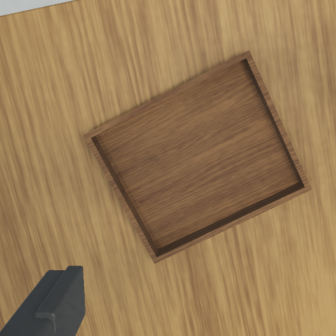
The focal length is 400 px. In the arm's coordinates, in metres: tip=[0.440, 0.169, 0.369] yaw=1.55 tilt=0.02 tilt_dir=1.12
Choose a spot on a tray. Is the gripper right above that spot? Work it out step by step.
Tray: pixel (199, 158)
Spot straight below the gripper: (192, 157)
Error right in the picture ~ 0.009 m
Error up in the picture ~ -0.002 m
Picture right, in the arm's axes = (cos(yaw), sin(yaw)) = (cos(1.55), sin(1.55)) = (0.021, 1.000)
Picture up, in the arm's axes = (-sin(yaw), cos(yaw)) = (-1.000, 0.021)
Move = error right * picture right + error up * picture up = 0.009 * (0.021, 1.000) + (-0.002) * (-1.000, 0.021) = (0.002, 0.009) m
Goal = tip + move = (0.440, 0.169) + (0.002, 0.009) = (0.442, 0.178) m
Distance to move = sqrt(0.002**2 + 0.009**2) = 0.009 m
Lined up (within 0.02 m)? 0.009 < 0.02, so yes
